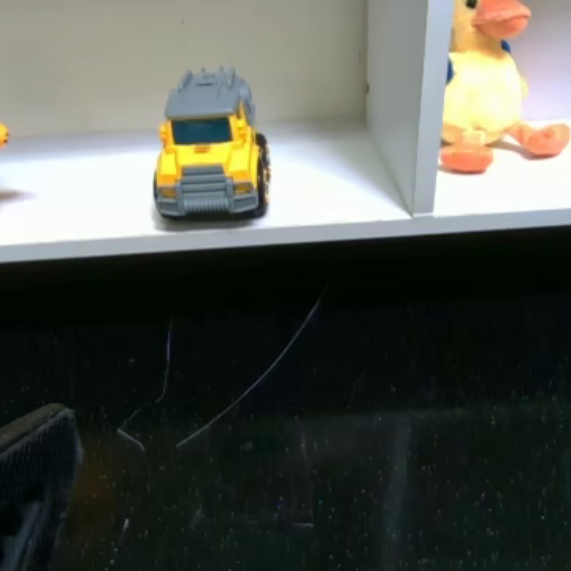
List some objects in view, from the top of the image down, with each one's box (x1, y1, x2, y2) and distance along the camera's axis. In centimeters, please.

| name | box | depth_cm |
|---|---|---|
| yellow duck plush toy | [441, 0, 571, 173] | 34.4 |
| yellow toy truck | [154, 68, 270, 219] | 27.1 |

